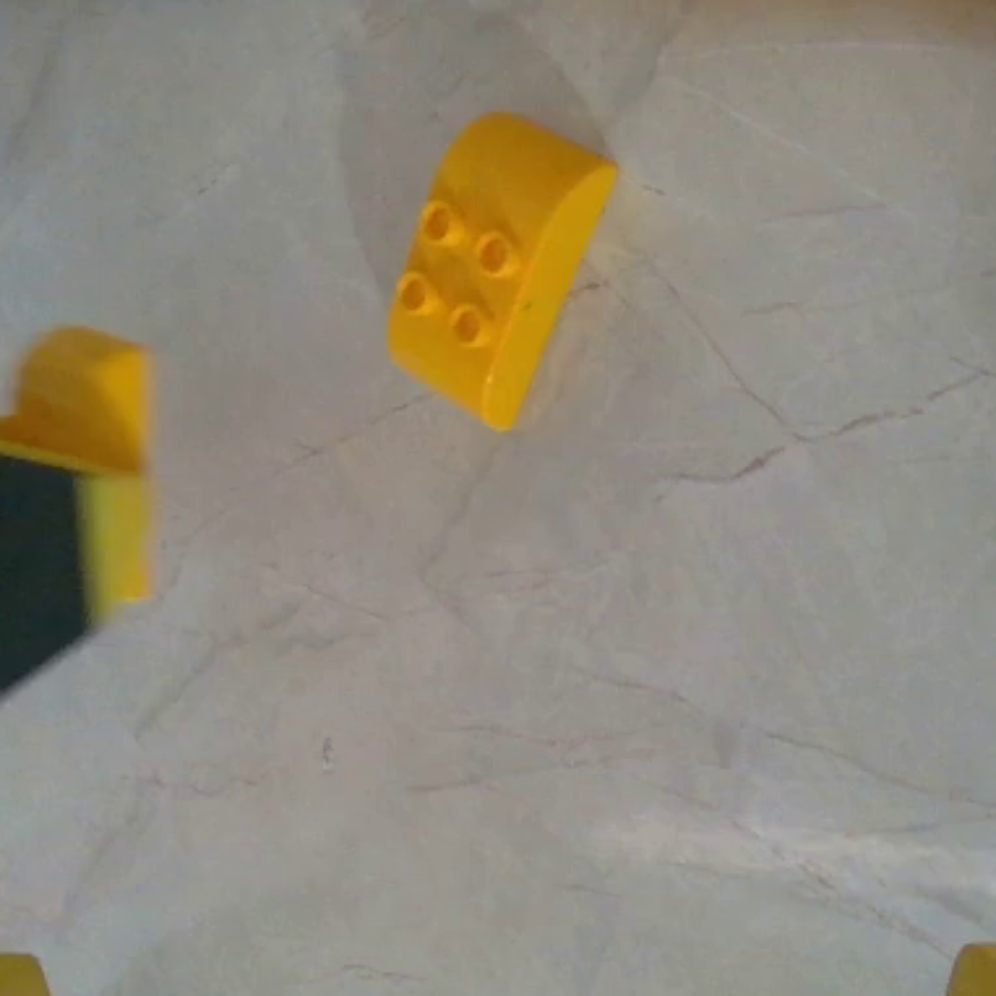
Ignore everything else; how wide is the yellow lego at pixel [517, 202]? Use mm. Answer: I'd put it at 34 mm.
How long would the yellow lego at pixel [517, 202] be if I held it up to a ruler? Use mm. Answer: Looks like 59 mm.
